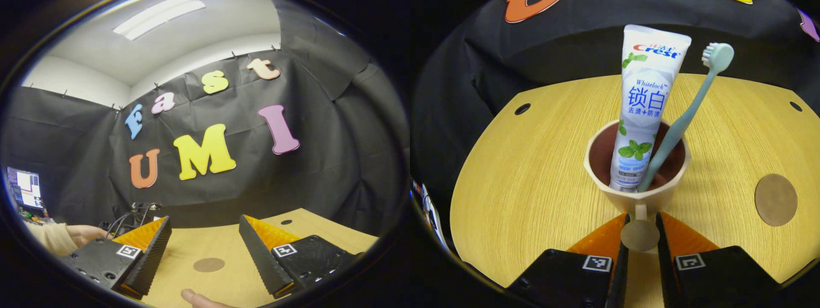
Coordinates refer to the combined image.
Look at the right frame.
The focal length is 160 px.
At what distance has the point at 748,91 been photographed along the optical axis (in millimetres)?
276

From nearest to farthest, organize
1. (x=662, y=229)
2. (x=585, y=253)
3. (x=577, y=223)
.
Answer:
(x=585, y=253) → (x=662, y=229) → (x=577, y=223)

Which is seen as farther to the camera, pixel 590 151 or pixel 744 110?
pixel 744 110

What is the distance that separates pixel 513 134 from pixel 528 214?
0.722 feet

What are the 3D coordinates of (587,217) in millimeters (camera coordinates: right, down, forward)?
(-37, 87, 177)

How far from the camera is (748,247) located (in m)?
0.103

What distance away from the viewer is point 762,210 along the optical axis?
123 mm

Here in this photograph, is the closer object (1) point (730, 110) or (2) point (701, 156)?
(2) point (701, 156)

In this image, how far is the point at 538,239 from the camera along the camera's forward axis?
0.538 feet

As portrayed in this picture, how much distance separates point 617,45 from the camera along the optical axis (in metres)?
0.317

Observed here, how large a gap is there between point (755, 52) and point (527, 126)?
64.1 cm

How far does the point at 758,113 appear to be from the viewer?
0.223m

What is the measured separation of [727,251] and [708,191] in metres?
0.123

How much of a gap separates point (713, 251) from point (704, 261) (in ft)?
0.038

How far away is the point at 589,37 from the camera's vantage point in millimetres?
303

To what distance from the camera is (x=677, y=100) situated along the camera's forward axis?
0.284 meters

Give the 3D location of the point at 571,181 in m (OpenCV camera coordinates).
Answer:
(-0.062, 0.042, 0.212)

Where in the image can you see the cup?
[618, 199]
